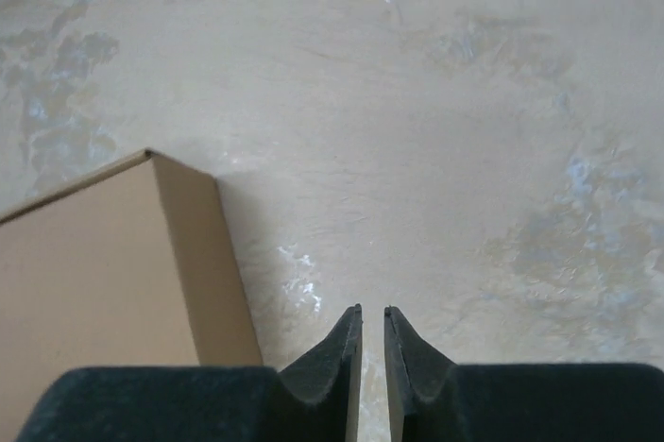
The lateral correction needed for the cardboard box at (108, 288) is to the left.
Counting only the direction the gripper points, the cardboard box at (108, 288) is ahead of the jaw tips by 5 centimeters.
